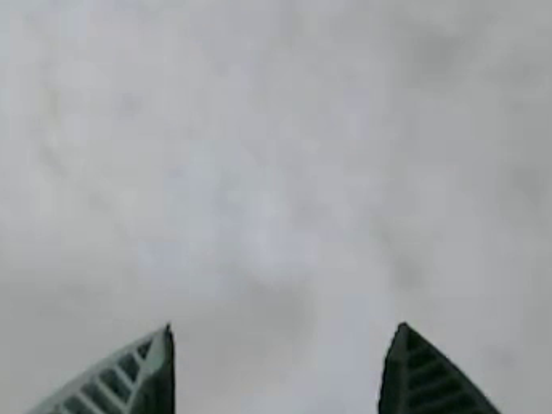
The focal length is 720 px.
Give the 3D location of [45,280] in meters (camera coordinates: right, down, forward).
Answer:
(-0.053, 0.017, 0.163)

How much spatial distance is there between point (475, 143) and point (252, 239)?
0.165 ft

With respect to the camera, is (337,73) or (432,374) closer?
(432,374)

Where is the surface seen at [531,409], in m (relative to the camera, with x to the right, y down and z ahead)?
(0.052, 0.041, 0.152)

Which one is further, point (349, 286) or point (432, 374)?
point (349, 286)

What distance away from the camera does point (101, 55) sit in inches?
6.36

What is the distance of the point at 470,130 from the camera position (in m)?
0.15

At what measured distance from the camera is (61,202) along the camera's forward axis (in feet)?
0.53

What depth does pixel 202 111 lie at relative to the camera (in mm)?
159

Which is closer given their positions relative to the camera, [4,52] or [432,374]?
[432,374]

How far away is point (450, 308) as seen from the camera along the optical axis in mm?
154

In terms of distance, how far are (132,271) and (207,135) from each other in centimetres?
3.5

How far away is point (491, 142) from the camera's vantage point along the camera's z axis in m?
0.15

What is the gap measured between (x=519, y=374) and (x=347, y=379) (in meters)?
0.03

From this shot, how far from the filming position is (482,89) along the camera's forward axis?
15.3 centimetres

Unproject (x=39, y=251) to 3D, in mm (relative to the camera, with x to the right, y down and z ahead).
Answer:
(-54, 10, 163)

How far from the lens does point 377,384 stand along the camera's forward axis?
155mm

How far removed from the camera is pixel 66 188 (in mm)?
162

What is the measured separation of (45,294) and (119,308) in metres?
0.02

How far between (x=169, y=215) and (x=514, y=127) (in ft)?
0.24
